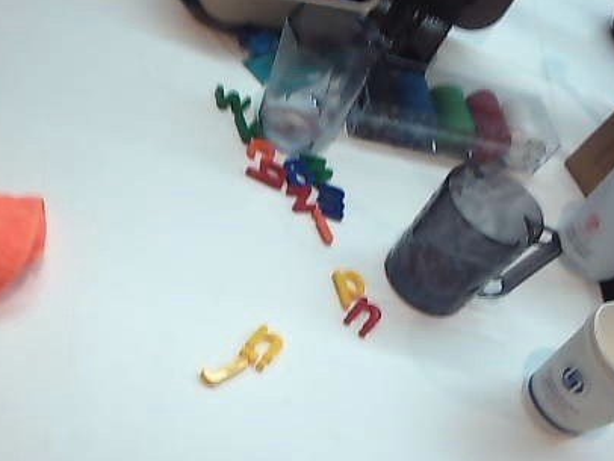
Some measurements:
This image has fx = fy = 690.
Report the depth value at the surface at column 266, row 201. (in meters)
0.544 meters
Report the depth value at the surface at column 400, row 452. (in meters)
0.444 meters
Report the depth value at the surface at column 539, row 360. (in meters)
0.546 meters
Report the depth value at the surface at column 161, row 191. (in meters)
0.509 meters
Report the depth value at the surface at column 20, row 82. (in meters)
0.525 meters
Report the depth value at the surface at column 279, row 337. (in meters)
0.461 meters
